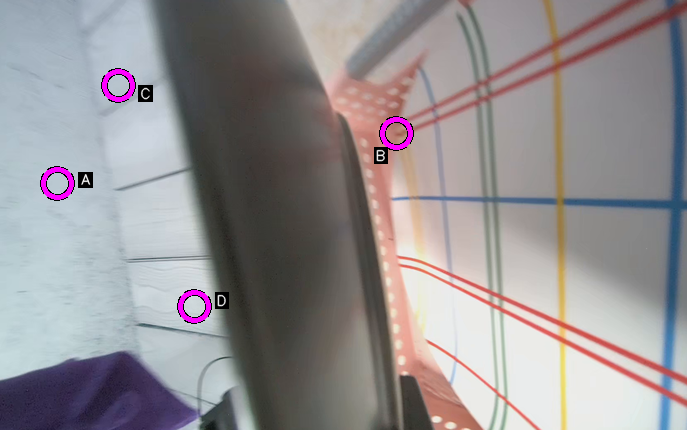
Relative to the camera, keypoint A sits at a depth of 505 mm.
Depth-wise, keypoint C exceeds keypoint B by 279 mm.
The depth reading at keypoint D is 562 mm.
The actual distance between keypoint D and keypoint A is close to 295 mm.
